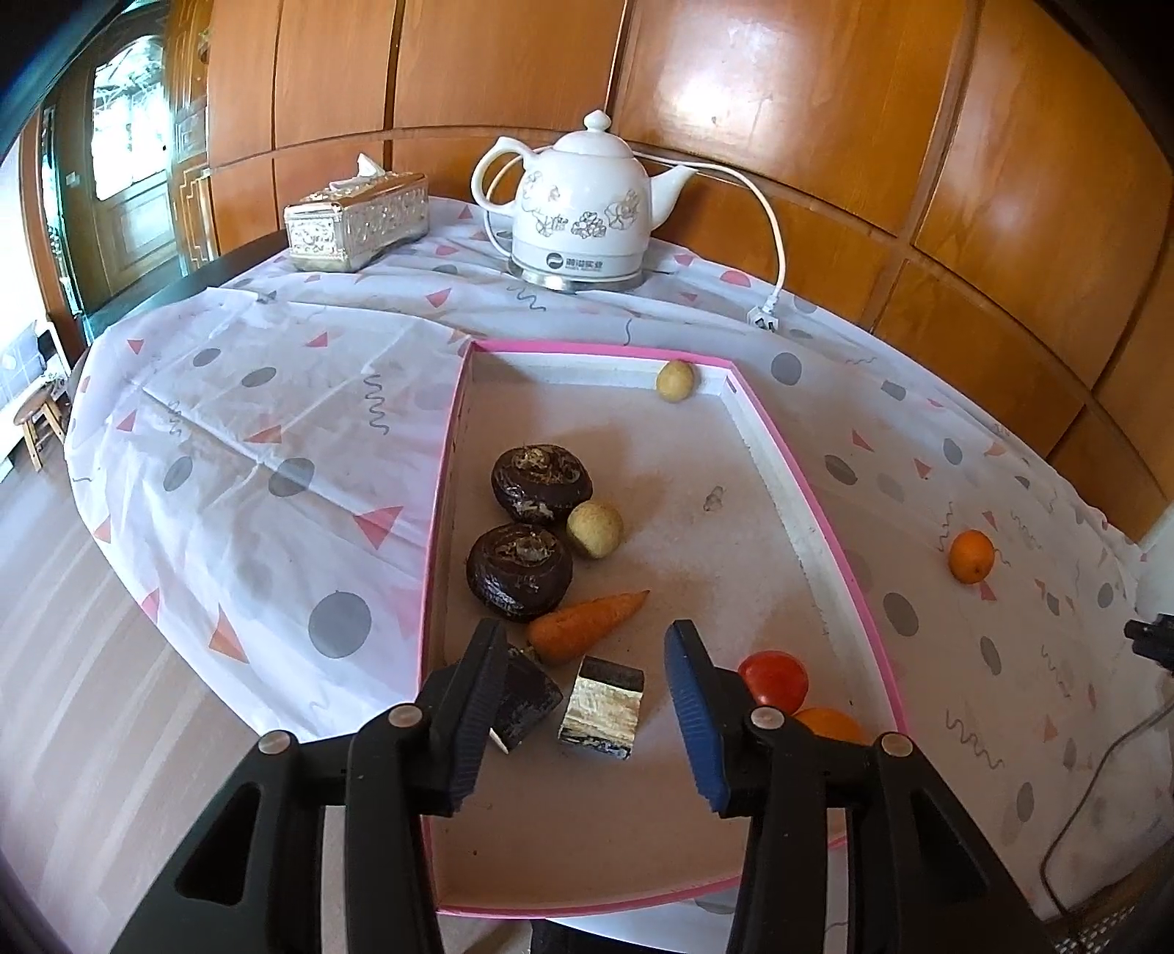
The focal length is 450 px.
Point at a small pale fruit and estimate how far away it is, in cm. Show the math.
Pixel: (593, 525)
Edge pixels: (575, 507), (616, 547)
Apparent span = sqrt((616 - 575)**2 + (547 - 507)**2) = 57 px
True span ~ 2.5 cm
Distance from the camera = focal length * true span / apparent span = 450 * 2.5 / 57 = 19.7 cm
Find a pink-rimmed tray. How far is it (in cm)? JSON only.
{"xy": [560, 833], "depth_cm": 12.9}
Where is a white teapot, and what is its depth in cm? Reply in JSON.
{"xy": [585, 210], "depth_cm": 35.5}
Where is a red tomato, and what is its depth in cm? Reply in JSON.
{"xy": [776, 677], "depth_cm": 15.7}
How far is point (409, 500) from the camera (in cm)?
21.7
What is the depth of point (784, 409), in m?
0.32
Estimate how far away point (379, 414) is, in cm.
26.0
